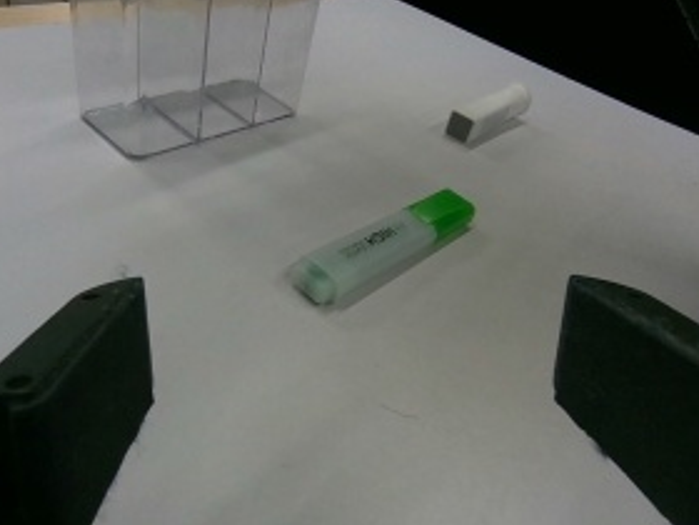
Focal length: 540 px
Query: how about the spot at pixel (x=550, y=318), is it farther than 11 centimeters from the camera
Return a boolean.
Result: true
Query: Need depth of the spot at pixel (x=562, y=81) from the camera.
Result: 54.7 centimeters
Query: How far is the spot at pixel (x=550, y=341) away from the spot at pixel (x=562, y=81)?
Result: 38.1 centimeters
Query: Checking: how far is the spot at pixel (x=285, y=466) from my camera right now?
Result: 17.4 centimeters
